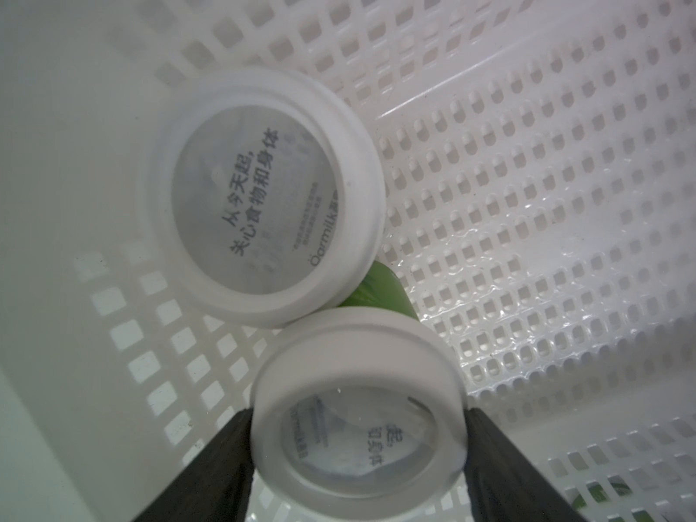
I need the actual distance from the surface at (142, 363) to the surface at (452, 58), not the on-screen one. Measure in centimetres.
16 centimetres
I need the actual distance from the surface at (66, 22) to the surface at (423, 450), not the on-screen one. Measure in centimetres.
13 centimetres
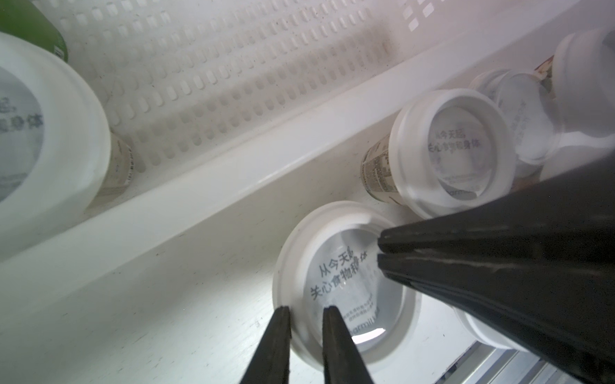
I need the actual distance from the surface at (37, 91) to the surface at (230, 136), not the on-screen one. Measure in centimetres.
10 centimetres
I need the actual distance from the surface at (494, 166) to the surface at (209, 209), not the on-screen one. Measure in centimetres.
15 centimetres
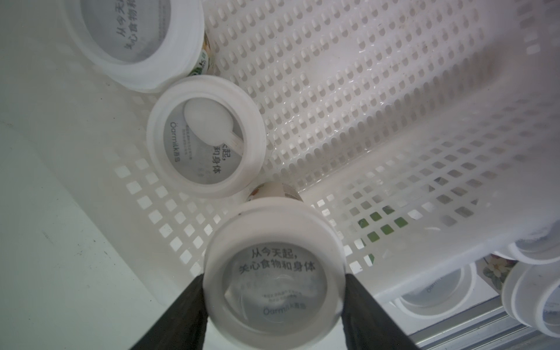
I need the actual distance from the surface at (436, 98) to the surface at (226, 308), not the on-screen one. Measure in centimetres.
23 centimetres
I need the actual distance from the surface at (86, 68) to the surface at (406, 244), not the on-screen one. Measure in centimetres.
21 centimetres
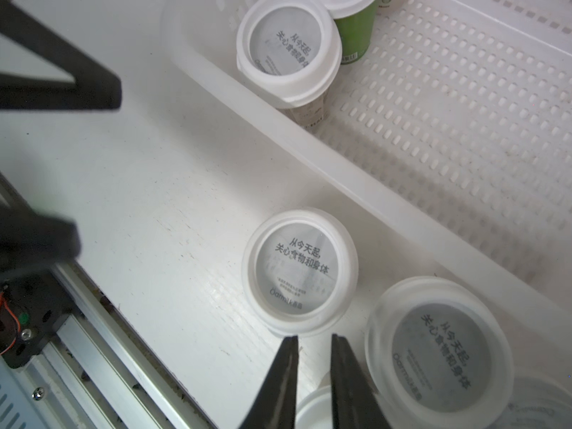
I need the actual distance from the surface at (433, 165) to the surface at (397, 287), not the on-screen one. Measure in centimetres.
13 centimetres
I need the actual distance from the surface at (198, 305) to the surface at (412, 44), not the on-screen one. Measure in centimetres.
31 centimetres
